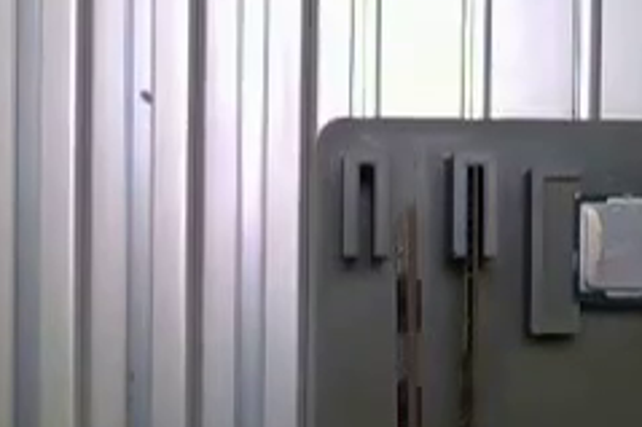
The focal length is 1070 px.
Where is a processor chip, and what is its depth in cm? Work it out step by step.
Pixel: (629, 234)
Edges: (627, 197), (627, 302)
Apparent span = 302 - 197 = 105 px
Real span ≈ 3.5 cm
Depth = focal length * real span / apparent span = 1070 * 3.5 / 105 = 35.7 cm
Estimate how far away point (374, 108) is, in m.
0.371
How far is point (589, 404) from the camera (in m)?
0.372
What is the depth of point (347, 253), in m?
0.361
